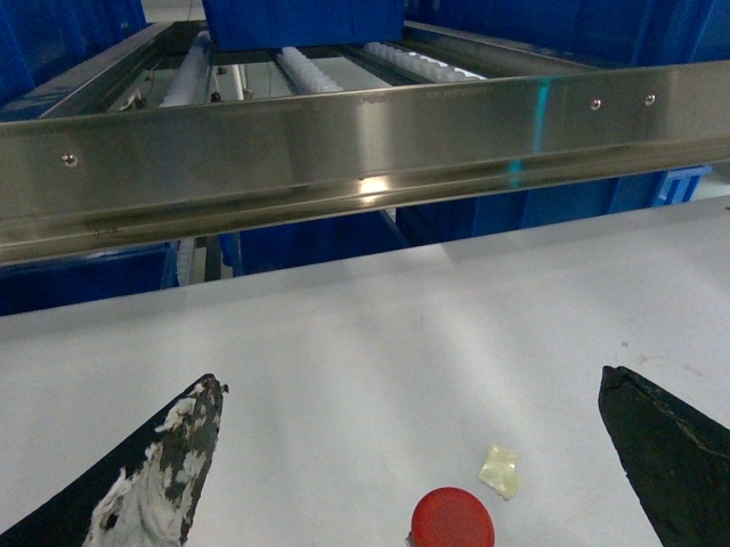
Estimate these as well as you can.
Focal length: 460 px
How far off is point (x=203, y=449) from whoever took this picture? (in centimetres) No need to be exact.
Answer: 9 centimetres
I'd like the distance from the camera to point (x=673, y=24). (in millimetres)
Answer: 404 millimetres
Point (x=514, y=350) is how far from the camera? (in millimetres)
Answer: 387 millimetres
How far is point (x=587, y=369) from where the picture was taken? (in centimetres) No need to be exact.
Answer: 37 centimetres
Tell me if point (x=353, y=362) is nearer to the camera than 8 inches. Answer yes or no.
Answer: no
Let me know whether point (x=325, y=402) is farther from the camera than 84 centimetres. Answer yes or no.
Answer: no
